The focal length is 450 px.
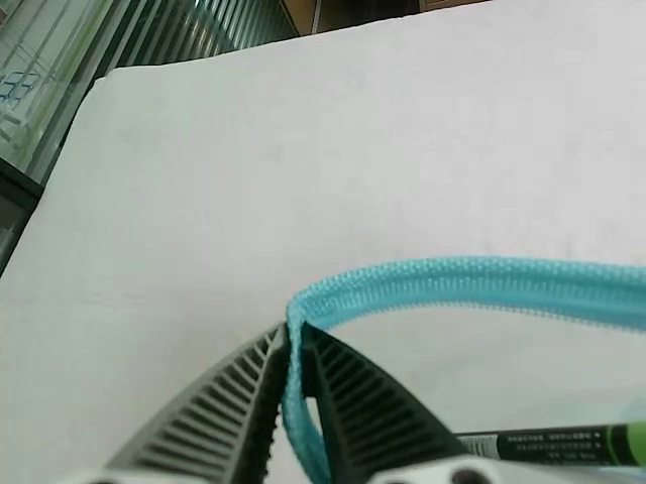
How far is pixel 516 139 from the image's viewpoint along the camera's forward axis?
1.052 feet

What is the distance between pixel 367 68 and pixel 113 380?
1.053ft

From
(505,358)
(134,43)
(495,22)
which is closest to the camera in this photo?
(505,358)

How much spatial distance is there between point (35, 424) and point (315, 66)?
370 mm

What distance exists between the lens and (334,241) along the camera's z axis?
1.098ft

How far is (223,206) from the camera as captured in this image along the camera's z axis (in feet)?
1.236

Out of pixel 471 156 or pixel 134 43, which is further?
pixel 134 43

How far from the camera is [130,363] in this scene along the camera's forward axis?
0.347 m

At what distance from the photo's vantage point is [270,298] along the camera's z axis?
0.333m

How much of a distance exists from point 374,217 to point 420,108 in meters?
0.096

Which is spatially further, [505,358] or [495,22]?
[495,22]

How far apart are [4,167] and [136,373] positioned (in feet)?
0.826

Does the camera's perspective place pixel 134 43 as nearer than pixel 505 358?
No

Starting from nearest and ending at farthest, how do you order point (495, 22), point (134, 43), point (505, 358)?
point (505, 358), point (495, 22), point (134, 43)

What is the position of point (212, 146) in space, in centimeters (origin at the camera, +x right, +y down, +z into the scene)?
(-9.9, -8.5, 40.5)

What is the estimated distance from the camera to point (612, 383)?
0.244 metres

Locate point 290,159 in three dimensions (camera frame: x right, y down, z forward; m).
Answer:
(-0.027, -0.068, 0.375)

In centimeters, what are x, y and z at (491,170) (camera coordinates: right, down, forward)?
(11.6, -5.0, 31.8)

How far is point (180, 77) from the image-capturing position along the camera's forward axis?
45.2 centimetres

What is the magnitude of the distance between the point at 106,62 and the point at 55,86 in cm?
8.8

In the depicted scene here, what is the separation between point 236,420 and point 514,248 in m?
0.245

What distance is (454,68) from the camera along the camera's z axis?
14.11 inches

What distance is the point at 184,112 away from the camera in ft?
1.416
